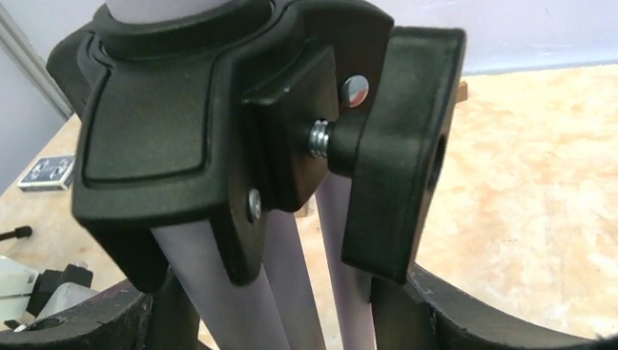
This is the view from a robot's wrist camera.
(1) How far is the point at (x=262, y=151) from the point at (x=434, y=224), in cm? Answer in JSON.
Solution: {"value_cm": 37.3}
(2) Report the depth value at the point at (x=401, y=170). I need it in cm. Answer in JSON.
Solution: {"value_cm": 6.7}
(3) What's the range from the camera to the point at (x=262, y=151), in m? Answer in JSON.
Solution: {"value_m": 0.073}
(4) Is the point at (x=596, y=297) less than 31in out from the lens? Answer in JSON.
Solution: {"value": true}
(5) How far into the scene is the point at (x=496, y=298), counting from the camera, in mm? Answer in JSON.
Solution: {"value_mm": 349}
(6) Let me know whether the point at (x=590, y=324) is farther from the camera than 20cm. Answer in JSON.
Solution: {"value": true}
